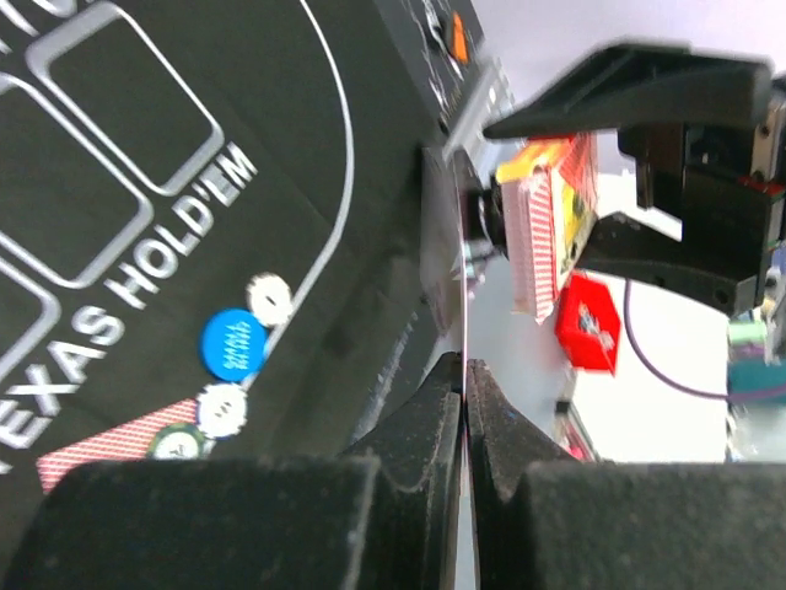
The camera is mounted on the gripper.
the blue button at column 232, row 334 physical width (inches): 1.8
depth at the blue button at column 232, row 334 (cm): 37.0
